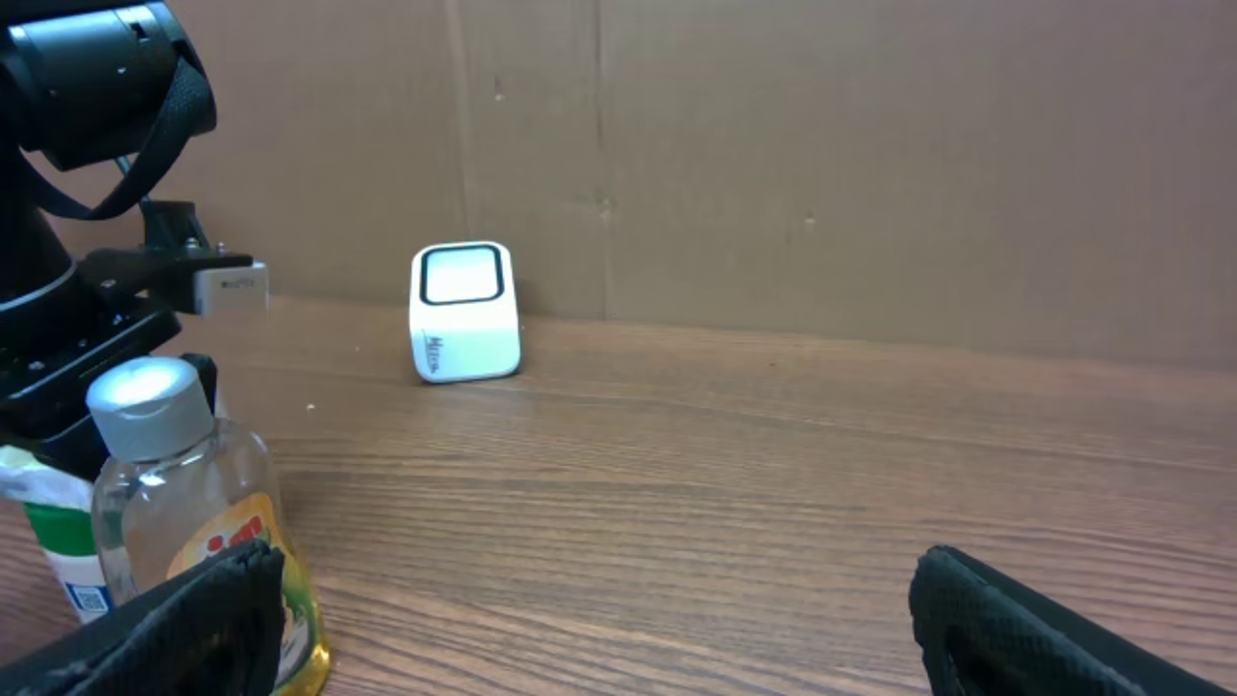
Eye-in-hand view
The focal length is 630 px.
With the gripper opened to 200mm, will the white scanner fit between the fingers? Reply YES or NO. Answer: YES
